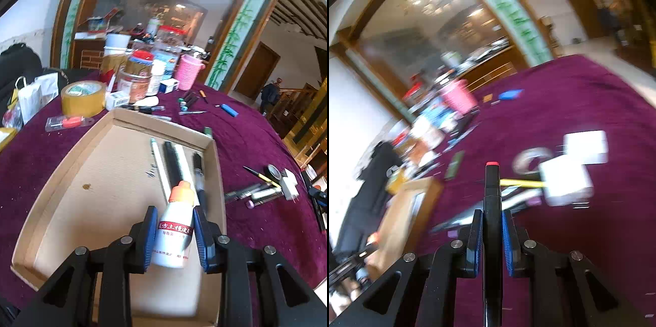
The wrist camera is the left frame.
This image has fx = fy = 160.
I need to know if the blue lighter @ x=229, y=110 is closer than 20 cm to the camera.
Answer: no
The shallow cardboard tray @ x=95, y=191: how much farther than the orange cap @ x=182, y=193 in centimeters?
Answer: 7.3 cm
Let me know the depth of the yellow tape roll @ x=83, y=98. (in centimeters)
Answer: 26.3 cm
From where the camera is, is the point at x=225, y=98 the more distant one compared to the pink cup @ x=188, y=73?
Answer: yes
